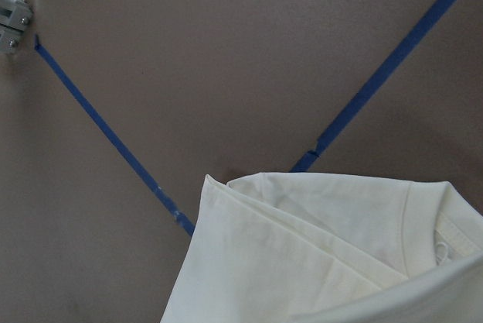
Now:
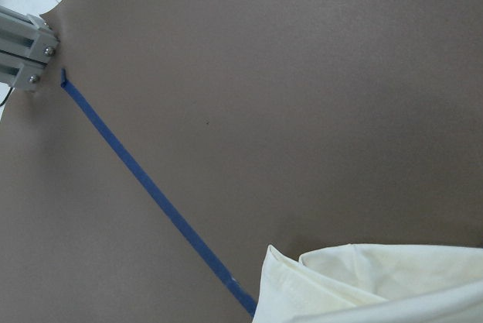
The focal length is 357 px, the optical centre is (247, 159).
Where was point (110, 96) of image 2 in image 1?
[72, 56]
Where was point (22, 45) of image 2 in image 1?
[3, 15]
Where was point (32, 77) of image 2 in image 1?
[12, 42]
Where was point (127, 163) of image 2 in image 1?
[85, 107]
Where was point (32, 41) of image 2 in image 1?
[10, 12]
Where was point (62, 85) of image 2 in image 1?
[36, 48]
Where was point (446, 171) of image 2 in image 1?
[292, 99]
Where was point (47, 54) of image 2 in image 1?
[23, 23]
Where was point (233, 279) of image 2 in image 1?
[159, 187]
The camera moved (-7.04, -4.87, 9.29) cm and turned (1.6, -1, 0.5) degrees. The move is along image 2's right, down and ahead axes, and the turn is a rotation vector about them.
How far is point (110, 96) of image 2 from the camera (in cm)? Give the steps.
In image 1: (72, 56)
Lens distortion: small
Corrected for the turn = (72, 56) rotated by (-1.6, 1, -0.5) degrees = (80, 69)
Disparity in x = 80 - 110 = -30 px
Pixels from centre = 80 - 247 = -167 px
Depth = (focal length · move right - pixels from centre · move ahead) / disparity = (357 · (-7.04) - (-167) · 9.29) / (-30) = (-2513.28 - (-1551.43)) / (-30) = -961.85 / (-30) = 32.1 cm
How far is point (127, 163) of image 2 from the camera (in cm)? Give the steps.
In image 1: (85, 107)
Lens distortion: small
Corrected for the turn = (85, 107) rotated by (-1.6, 1, -0.5) degrees = (93, 119)
Disparity in y = 119 - 163 = -44 px
Pixels from centre = 119 - 159 = -40 px
Depth = (focal length · move down - pixels from centre · move ahead) / disparity = (357 · (-4.87) - (-40) · 9.29) / (-44) = (-1738.59 - (-371.6)) / (-44) = -1366.99 / (-44) = 31.1 cm
